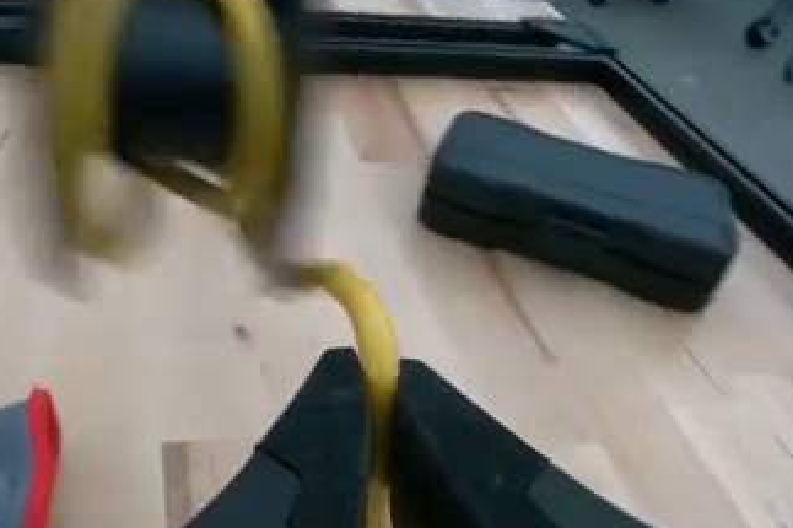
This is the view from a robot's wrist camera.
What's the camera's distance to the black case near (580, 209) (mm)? Somewhere near 397 mm.
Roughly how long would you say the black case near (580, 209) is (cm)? I'd put the black case near (580, 209) at 15.2 cm.
